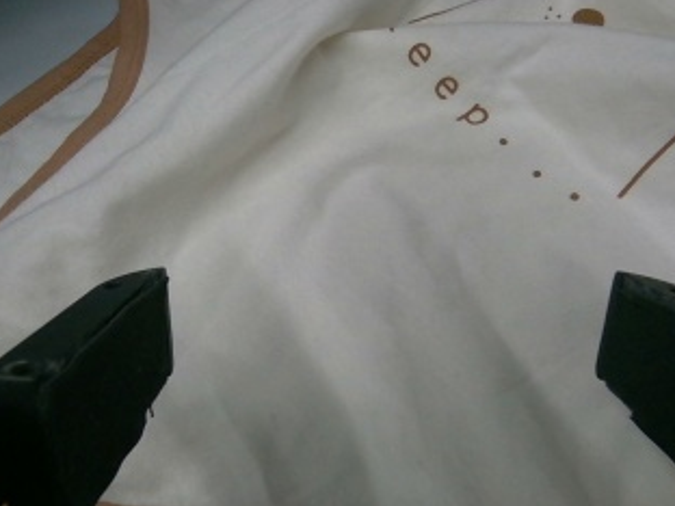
Q1. Give me the direct distance from the spot at (321, 197) to the spot at (541, 197). Measure in m.
A1. 0.069 meters.

Q2. Which has the larger distance to the camera, the spot at (167, 485) or the spot at (457, 78)?
A2. The spot at (457, 78).

Q3. Say the depth of the spot at (541, 197). Measure in m.
A3. 0.144 meters.

Q4. Report the point-to-point distance between the spot at (167, 485) and the spot at (310, 275). Measure in m.
A4. 0.066 meters.

Q5. the depth at the spot at (431, 290), in m?
A5. 0.134 meters.

Q6. Not the pixel distance, the real one: how far is the spot at (660, 117) from the spot at (431, 290), in m?
A6. 0.099 meters.

Q7. For this image, determine the depth of the spot at (310, 275). Measure in m.
A7. 0.141 meters.

Q8. So how far away from us is the spot at (660, 117) in this picture, in m?
A8. 0.153 meters.

